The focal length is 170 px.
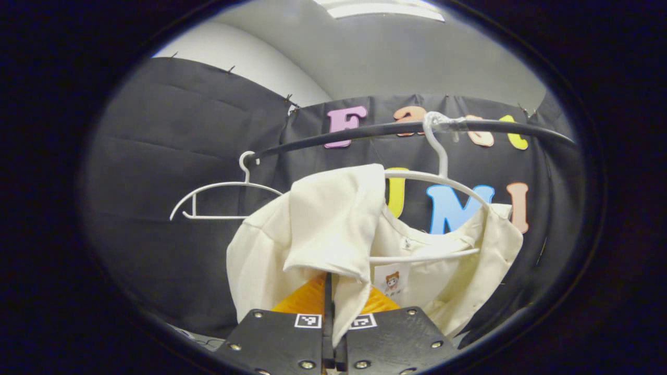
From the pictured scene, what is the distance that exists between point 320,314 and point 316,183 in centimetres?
10.7

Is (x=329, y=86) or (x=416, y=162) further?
(x=329, y=86)

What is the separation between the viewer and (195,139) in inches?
24.21

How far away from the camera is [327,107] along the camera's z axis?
113.6 centimetres

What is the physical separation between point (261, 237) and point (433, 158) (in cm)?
91.8

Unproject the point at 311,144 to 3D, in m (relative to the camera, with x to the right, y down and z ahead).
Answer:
(-0.039, -0.101, 0.305)

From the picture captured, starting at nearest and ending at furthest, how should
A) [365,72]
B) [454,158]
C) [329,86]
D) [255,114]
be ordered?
[454,158], [255,114], [365,72], [329,86]

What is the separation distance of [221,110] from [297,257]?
43.41 inches

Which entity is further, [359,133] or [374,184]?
[359,133]

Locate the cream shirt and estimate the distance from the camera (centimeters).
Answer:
(322, 229), 11.2 centimeters

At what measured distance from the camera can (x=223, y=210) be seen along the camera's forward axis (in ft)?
2.508

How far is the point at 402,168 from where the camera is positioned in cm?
81.6

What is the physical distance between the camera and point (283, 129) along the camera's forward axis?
3.970 feet

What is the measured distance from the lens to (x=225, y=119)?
77.8cm

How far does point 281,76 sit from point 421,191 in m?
1.959

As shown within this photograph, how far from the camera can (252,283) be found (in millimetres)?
100

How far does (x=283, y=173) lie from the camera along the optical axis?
40.94 inches

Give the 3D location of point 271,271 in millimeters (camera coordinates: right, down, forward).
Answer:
(-46, 70, 107)
